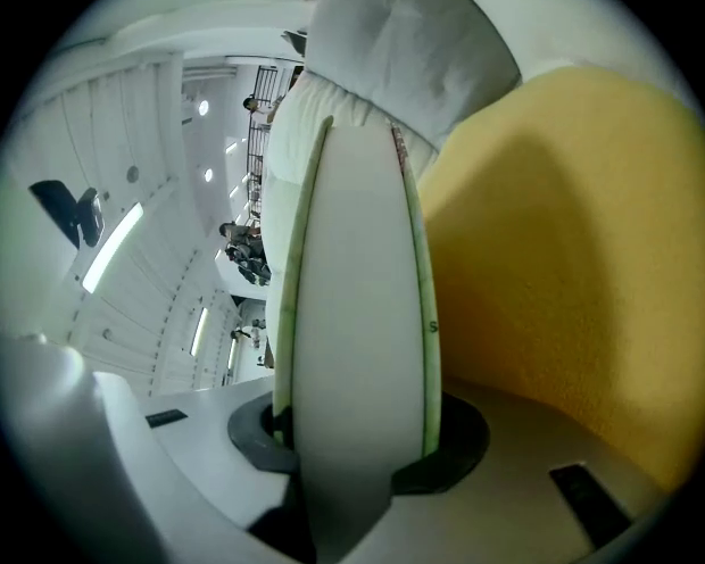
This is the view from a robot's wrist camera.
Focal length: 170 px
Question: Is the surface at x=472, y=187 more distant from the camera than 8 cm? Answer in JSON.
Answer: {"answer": true}

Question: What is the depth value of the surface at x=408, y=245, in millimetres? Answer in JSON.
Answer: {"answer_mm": 72}

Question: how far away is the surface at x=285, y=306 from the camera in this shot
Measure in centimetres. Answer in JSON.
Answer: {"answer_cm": 6.3}

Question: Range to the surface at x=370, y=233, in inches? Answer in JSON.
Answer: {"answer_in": 2.9}

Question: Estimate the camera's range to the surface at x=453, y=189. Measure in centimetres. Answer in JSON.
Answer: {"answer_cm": 13.3}

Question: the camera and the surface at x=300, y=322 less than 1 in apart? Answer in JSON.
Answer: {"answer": false}

